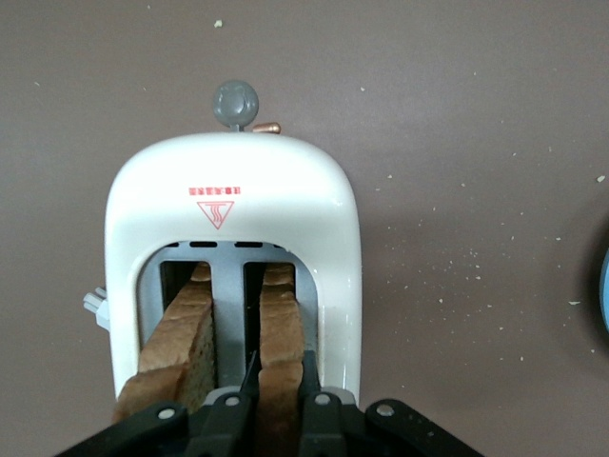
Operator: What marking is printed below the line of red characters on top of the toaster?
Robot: A red triangle with wavy lines
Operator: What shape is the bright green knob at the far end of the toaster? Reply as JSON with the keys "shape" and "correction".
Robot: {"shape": "round", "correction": "The knob is grey, not bright green."}
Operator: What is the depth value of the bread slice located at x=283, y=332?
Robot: 152 mm
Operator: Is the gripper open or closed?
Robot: The gripper looks partly open, with a slice of bread between its fingers.
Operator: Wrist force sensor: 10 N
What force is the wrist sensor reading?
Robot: 10 N
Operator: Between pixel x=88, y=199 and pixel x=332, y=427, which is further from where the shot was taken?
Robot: Pixel x=88, y=199
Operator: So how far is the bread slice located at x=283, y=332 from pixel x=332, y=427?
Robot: 56 mm
